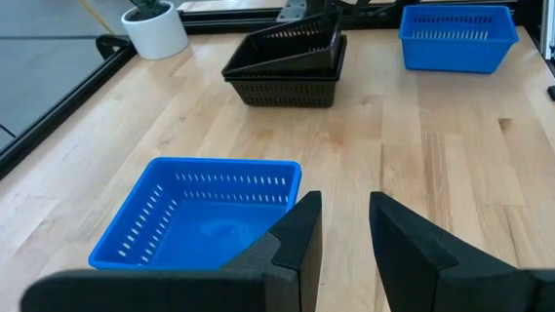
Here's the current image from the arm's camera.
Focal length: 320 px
The span of the blue basket at (447, 24) from edge to edge is 15.2 cm.
The depth of the blue basket at (447, 24) is 52.2 cm.
